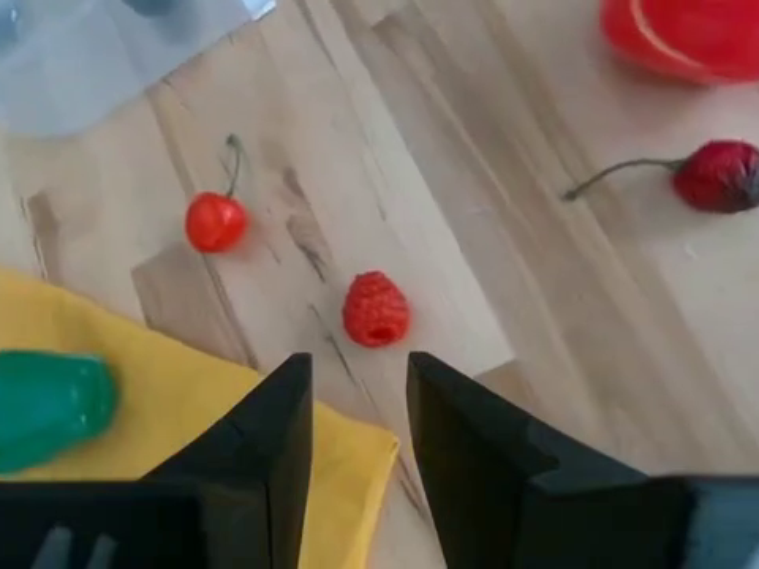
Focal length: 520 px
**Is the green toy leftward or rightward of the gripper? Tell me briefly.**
Left, judging by the image.

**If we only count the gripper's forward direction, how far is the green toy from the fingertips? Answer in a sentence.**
It's 6.2cm.

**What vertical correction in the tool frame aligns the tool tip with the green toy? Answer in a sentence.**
Move 4.7cm down.

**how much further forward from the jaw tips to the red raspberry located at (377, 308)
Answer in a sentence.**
I'd say 6.5cm.

